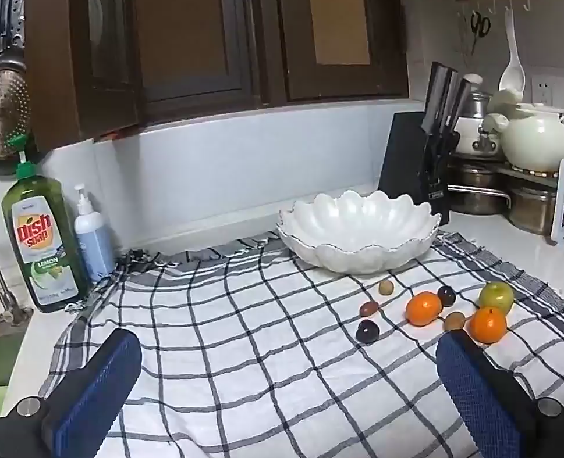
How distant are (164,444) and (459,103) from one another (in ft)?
2.271

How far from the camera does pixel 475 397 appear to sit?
0.259ft

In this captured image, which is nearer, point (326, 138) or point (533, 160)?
point (533, 160)

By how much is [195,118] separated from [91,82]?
334 mm

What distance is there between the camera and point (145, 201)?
0.643 meters

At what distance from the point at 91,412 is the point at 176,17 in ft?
2.727

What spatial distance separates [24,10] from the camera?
258 millimetres

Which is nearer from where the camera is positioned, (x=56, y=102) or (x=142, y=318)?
(x=56, y=102)

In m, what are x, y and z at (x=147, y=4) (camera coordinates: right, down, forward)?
(-0.305, -0.504, 0.649)

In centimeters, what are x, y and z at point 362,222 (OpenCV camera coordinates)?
(16.1, -1.3, 70.9)

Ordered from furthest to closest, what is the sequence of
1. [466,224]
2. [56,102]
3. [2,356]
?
[466,224] > [2,356] > [56,102]

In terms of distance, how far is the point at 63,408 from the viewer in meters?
0.065

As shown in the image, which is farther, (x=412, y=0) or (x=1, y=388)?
(x=412, y=0)

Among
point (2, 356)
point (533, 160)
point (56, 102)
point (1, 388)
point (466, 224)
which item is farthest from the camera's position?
point (466, 224)

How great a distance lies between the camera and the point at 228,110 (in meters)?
0.756

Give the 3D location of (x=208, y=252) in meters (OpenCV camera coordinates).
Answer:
(-0.140, 0.045, 0.667)

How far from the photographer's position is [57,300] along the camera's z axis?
511mm

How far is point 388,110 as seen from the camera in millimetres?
791

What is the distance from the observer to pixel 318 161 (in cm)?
76.2

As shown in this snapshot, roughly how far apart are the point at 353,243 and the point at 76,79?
1.712ft

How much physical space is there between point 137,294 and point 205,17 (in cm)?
61.9

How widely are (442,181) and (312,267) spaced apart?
0.334 metres

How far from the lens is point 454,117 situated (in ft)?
1.980
